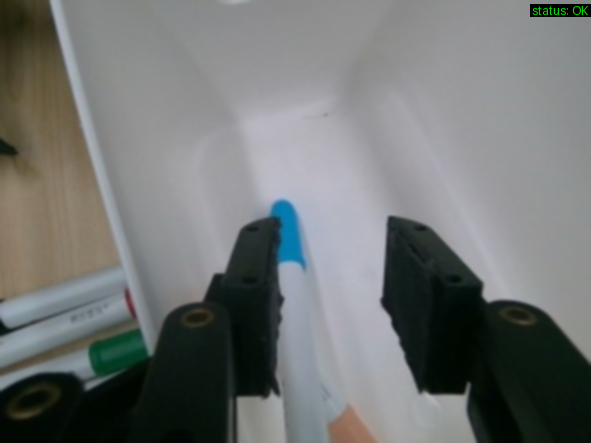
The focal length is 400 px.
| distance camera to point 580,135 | 17.3 centimetres. |
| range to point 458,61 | 21.6 centimetres. |
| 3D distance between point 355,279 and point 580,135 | 12.7 centimetres. |
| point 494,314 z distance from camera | 6.8 centimetres. |
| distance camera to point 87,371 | 19.0 centimetres. |
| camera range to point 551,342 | 6.1 centimetres. |
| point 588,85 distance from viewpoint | 16.3 centimetres. |
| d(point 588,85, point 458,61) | 6.9 centimetres. |
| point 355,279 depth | 22.7 centimetres. |
